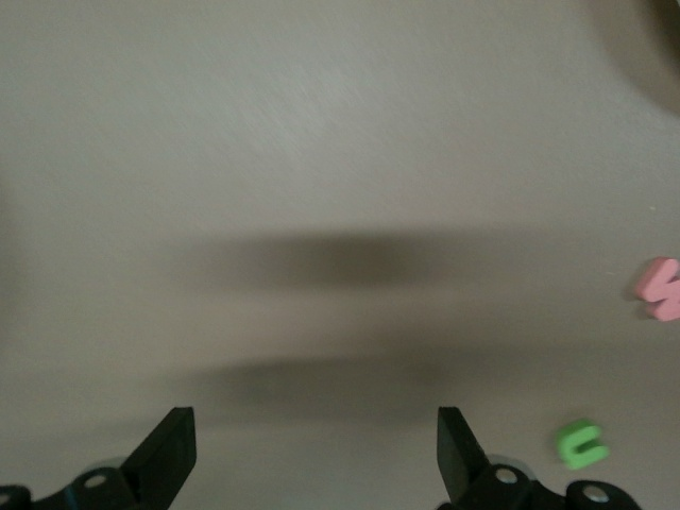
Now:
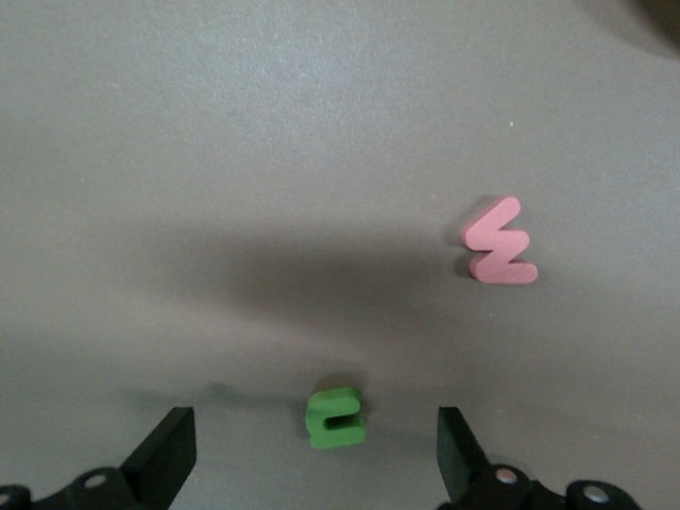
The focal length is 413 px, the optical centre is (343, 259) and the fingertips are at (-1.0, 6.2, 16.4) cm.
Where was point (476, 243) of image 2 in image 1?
[653, 297]
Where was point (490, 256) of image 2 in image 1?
[666, 302]
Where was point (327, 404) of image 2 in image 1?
[571, 437]
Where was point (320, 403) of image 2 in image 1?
[566, 436]
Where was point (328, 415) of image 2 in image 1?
[574, 444]
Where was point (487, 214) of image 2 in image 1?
[654, 274]
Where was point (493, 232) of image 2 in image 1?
[663, 285]
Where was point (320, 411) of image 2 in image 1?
[567, 442]
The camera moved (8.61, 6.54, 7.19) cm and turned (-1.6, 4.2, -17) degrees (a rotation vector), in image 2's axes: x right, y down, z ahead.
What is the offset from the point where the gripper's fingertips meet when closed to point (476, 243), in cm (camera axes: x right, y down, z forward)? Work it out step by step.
In image 1: (653, 297)
Lens distortion: small
Corrected for the turn = (653, 297) rotated by (1.6, -4.2, 17) degrees = (586, 364)
Shift in y = 364 - 243 = 121 px
Pixels from centre = 364 - 259 = 105 px
Depth = (focal length * move down - pixels from centre * move ahead) / shift = (413 * 6.54 - 105 * 7.19) / 121 = (2701.02 - 754.95) / 121 = 1946.07 / 121 = 16.1 cm
Right of the camera = (x - centre x) * depth / focal length = (476 - 343) * 16.1 / 413 = 5.2 cm
Down from the camera = (y - centre y) * depth / focal length = (243 - 259) * 16.1 / 413 = -0.6 cm
Offset = (right, down, depth) - fingertips = (5.2, -0.6, 16.1) - (-1.0, 6.2, 16.4) = (6.2, -6.8, -0.3) cm
Is that point where the fingertips would close? no
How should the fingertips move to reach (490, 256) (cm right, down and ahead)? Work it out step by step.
In image 1: (666, 302)
Lens distortion: small
Corrected for the turn = (666, 302) rotated by (1.6, -4.2, 17) degrees = (596, 372)
Shift in y = 372 - 256 = 116 px
Pixels from centre = 372 - 259 = 113 px
Depth = (focal length * move down - pixels from centre * move ahead) / shift = (413 * 6.54 - 113 * 7.19) / 116 = (2701.02 - 812.47) / 116 = 1888.55 / 116 = 16.3 cm
Right of the camera = (x - centre x) * depth / focal length = (490 - 343) * 16.3 / 413 = 5.8 cm
Down from the camera = (y - centre y) * depth / focal length = (256 - 259) * 16.3 / 413 = -0.1 cm
Offset = (right, down, depth) - fingertips = (5.8, -0.1, 16.3) - (-1.0, 6.2, 16.4) = (6.8, -6.3, -0.1) cm
Is that point where the fingertips would close? no
